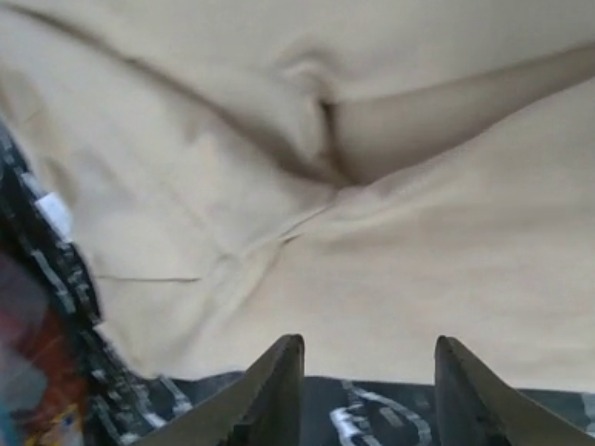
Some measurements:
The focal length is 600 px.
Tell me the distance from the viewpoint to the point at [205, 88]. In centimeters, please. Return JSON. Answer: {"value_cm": 24.4}
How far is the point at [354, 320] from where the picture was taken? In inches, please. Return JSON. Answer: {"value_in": 9.7}
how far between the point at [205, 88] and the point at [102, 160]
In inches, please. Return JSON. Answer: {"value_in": 3.7}
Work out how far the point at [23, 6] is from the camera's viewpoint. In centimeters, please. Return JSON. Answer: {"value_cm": 30.5}
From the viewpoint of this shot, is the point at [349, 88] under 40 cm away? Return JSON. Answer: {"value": true}
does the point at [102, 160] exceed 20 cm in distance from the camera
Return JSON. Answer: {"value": true}
